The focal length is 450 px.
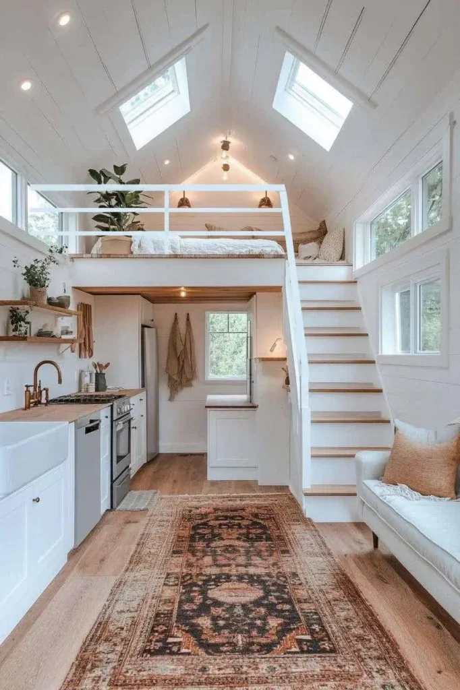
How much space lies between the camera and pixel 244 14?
162 inches

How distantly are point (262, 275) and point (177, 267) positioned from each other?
81cm

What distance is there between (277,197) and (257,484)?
14.1ft

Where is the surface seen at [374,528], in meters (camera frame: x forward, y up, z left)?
(2.75, -1.13, -0.89)

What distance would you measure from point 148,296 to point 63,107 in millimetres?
2320

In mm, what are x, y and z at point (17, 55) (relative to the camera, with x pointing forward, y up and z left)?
(2947, 1910, 1398)

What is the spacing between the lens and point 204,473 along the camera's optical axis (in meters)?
5.13

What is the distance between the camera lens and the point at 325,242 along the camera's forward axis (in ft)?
18.6

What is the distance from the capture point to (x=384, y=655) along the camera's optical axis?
1.92 metres

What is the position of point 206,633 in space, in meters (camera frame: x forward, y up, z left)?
(2.09, -1.35, 0.11)

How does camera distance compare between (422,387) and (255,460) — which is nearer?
(422,387)

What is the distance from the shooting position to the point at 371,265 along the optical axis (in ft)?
14.4

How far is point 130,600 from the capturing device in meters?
2.38

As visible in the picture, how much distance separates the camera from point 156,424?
19.5 ft

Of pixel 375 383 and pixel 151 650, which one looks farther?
pixel 375 383

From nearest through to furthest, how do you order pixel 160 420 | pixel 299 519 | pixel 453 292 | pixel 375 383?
pixel 453 292, pixel 299 519, pixel 375 383, pixel 160 420

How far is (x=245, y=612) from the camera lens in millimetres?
2262

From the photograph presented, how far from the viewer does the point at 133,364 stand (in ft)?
17.4

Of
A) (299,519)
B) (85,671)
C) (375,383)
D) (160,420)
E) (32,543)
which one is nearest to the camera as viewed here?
(85,671)

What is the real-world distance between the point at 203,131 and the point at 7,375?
167 inches

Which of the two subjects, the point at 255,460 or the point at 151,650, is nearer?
the point at 151,650

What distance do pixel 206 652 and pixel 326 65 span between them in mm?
4355

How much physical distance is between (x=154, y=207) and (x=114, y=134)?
2.19 meters
